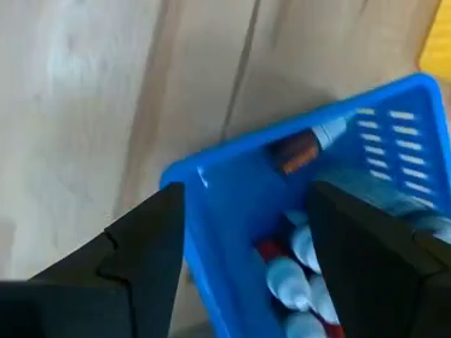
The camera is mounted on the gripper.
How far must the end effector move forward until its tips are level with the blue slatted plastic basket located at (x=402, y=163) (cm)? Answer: 6.8 centimeters
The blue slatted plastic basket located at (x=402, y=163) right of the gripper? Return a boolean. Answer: true
